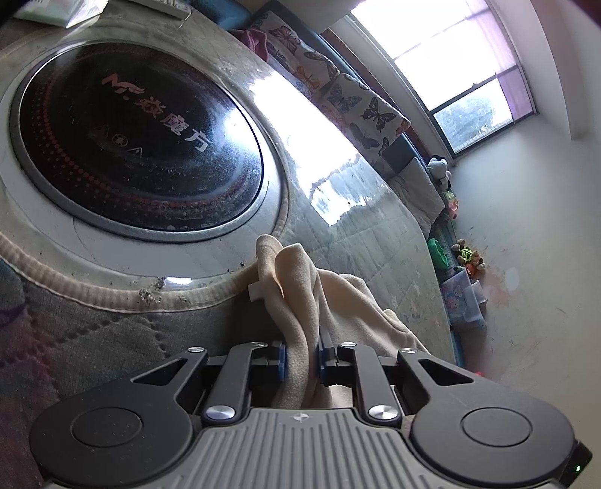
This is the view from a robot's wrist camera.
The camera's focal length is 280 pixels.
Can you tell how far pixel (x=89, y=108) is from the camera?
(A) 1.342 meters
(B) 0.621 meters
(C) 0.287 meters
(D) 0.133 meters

D

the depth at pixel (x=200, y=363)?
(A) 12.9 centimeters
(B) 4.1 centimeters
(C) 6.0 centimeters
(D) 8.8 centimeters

D

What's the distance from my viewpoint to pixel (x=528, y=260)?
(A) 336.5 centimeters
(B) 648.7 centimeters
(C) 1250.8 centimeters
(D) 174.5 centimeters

D

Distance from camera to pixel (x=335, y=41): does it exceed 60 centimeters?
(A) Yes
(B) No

A

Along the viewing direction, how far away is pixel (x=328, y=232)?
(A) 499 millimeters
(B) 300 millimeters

B

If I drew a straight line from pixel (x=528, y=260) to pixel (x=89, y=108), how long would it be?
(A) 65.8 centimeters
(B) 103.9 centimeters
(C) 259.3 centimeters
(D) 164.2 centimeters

C

